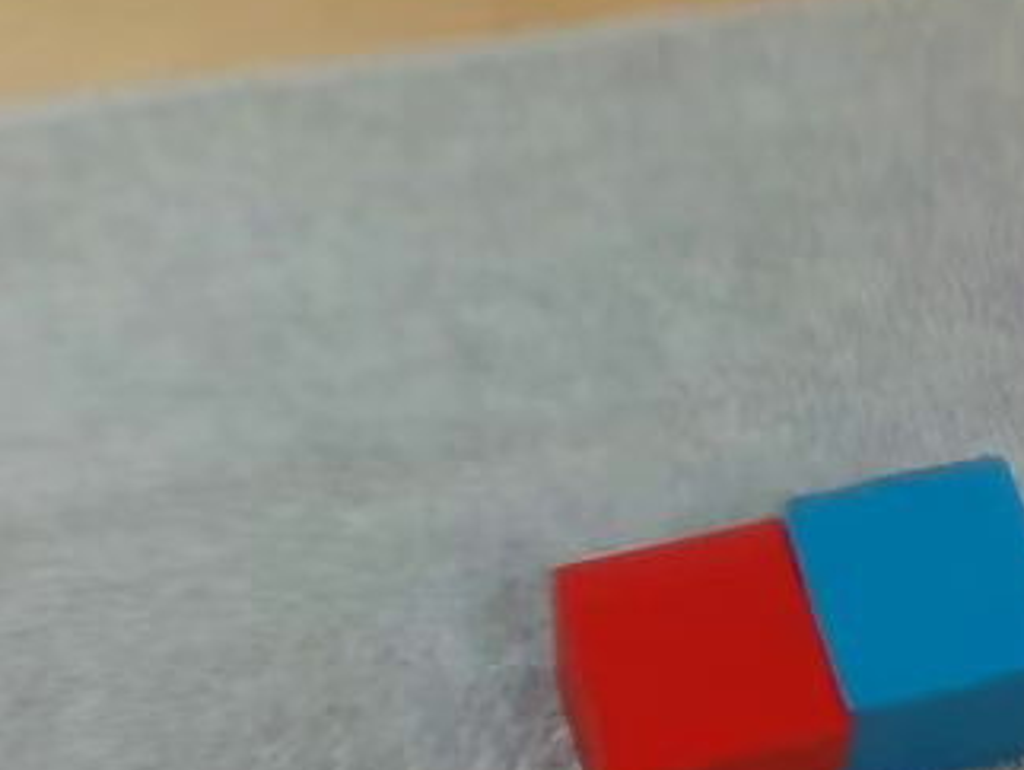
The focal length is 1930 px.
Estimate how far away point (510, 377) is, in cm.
34.6
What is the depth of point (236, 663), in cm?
31.9
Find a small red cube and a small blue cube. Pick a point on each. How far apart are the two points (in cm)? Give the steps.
Small red cube: pixel (698, 685), depth ≈ 27.8 cm
Small blue cube: pixel (952, 637), depth ≈ 28.2 cm
Difference in the image plane ≈ 3.8 cm
Depth difference = 28.2 - 27.8 = 0.4 cm
Straight-line distance = √(difference in the image plane² + depth difference²) = √(3.8² + 0.4²) = 3.8 cm
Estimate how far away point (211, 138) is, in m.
0.366
